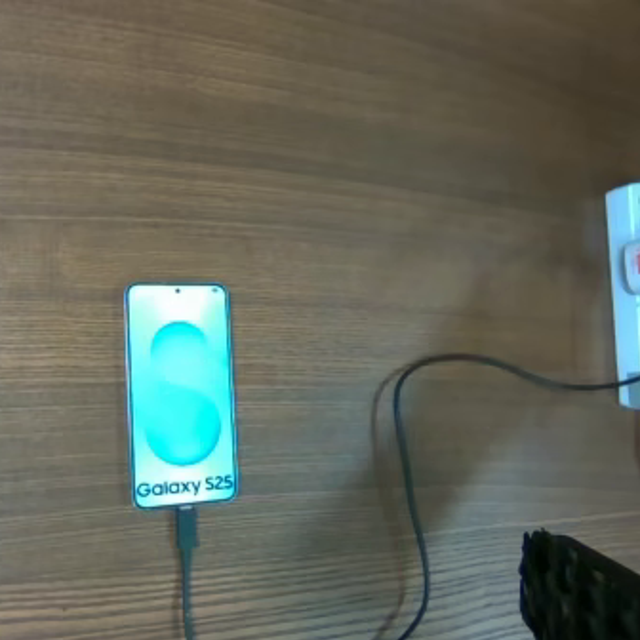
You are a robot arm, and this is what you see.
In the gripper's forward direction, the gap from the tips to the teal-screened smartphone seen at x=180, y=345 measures 11.8in.
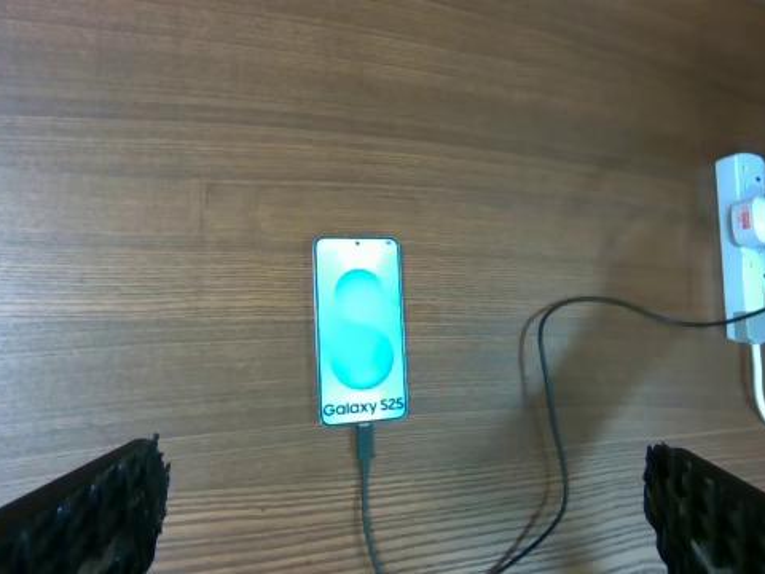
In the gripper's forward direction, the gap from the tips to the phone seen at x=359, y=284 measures 11.8in.
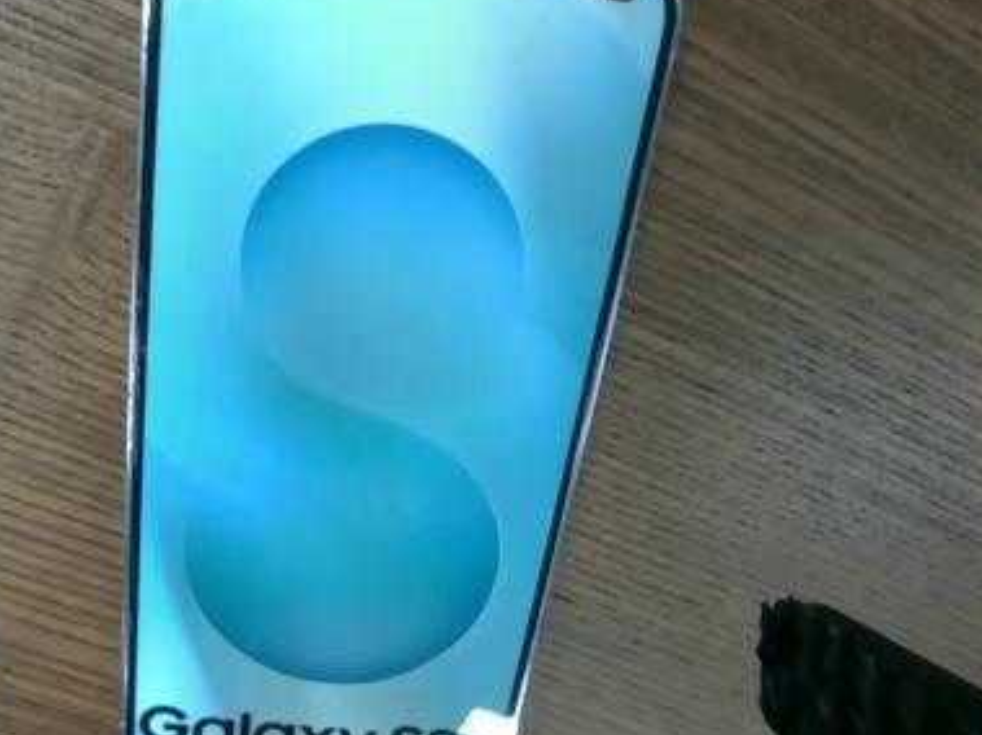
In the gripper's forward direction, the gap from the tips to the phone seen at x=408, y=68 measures 2.0in.
